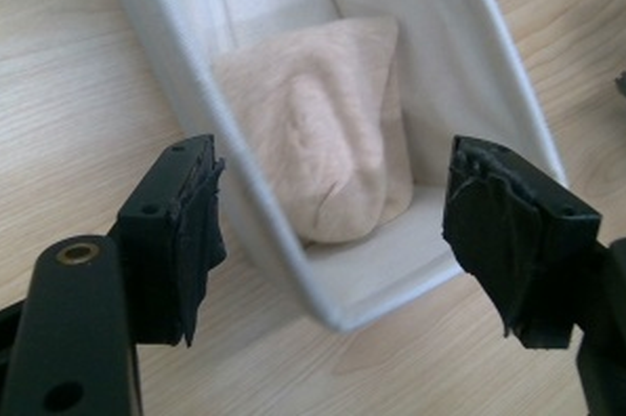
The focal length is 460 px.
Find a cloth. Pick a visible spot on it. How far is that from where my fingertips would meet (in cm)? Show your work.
Where the fingertips would meet: pixel (328, 172), depth ≈ 11.2 cm
Cloth: pixel (337, 133), depth ≈ 19.4 cm
Ahead = object depth - fingertip depth = 19.4 - 11.2 = 8.2 cm
Right of the fingertips ≈ 1.1 cm
Down from the fingertips ≈ -1.5 cm
Total distance = sqrt(ahead^2 + right^2 + down^2) = sqrt(8.2^2 + 1.1^2 + (-1.5)^2) = 8.4 cm
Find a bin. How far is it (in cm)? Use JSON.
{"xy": [198, 87], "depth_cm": 12.8}
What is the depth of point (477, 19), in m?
0.167
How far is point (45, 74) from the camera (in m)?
0.206
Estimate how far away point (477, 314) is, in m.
0.273
